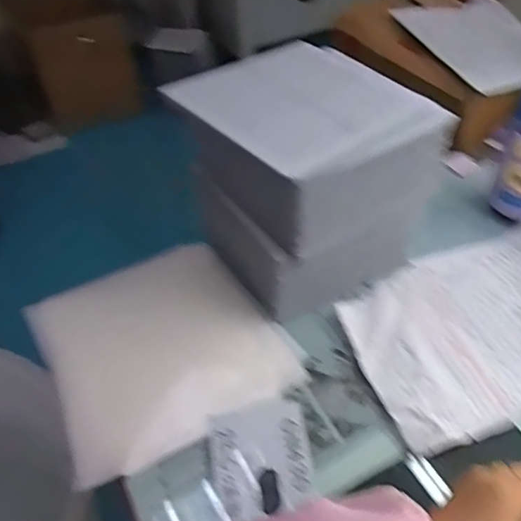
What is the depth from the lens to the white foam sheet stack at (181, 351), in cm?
53.3
